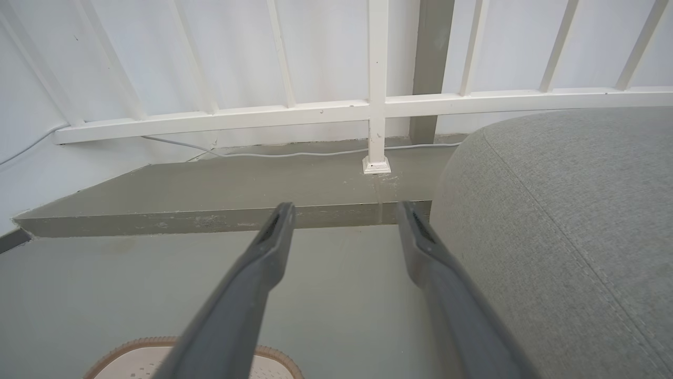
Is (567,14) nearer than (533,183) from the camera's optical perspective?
No

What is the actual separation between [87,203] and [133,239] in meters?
0.177

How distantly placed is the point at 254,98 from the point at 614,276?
88.2 centimetres

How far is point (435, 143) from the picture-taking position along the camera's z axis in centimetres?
81.3

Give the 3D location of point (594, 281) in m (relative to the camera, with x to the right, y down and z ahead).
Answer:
(0.166, 0.059, 0.157)

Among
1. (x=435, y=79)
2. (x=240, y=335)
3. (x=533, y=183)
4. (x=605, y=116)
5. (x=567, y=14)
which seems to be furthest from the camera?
(x=435, y=79)

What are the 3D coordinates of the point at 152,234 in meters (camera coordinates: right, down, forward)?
(-0.486, 0.121, 0.673)

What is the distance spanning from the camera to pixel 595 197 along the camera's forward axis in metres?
0.190

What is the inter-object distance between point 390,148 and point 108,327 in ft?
2.587

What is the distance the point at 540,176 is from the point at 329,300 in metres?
0.398

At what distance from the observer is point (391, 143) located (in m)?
0.833

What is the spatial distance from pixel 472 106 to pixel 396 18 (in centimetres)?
33.8

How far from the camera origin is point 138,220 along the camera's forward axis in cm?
64.7

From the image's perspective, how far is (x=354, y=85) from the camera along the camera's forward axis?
0.804 metres

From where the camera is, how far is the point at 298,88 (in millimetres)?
810

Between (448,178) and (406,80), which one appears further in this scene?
(406,80)

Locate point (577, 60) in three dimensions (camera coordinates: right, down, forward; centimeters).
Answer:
(67.5, -35.9, 68.7)

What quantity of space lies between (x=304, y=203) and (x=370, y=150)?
0.712ft

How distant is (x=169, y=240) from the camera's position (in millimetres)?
656

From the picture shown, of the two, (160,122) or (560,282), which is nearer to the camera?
(560,282)

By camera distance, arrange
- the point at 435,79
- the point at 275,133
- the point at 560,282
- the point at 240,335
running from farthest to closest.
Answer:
the point at 275,133 → the point at 435,79 → the point at 560,282 → the point at 240,335

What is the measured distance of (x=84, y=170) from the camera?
73.0cm

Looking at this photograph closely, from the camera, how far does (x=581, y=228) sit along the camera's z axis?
7.12 inches
